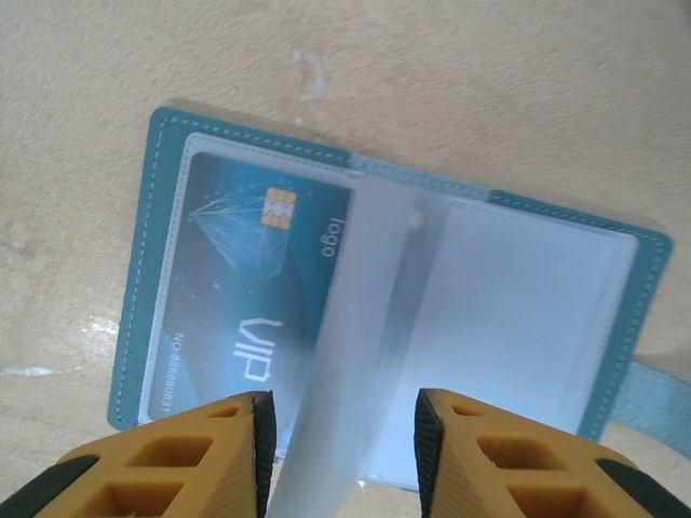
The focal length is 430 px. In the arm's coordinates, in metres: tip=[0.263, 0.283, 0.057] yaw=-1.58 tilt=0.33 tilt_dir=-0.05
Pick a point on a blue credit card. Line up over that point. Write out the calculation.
Blue credit card: at (260, 231)
Going straight down, the gripper lands at: (344, 342)
Gap right in the picture ≈ -0.024 m
Gap up in the picture ≈ 0.037 m
Picture right, in the arm's axes = (cos(yaw), sin(yaw)) = (cos(-1.58), sin(-1.58)) = (-0.009, -1.000)
Picture up, in the arm's axes = (-sin(yaw), cos(yaw)) = (1.000, -0.009)
Move = gap right · picture right + gap up · picture up = -0.024 · (-0.009, -1.000) + 0.037 · (1.000, -0.009) = (0.037, 0.024) m
New position = tip + move = (0.263, 0.283) + (0.037, 0.024) = (0.300, 0.307) m
Distance to move = √(0.037² + 0.024²) = 0.044 m
Lined up already (within 0.02 m)? 0.044 ≥ 0.02, so no
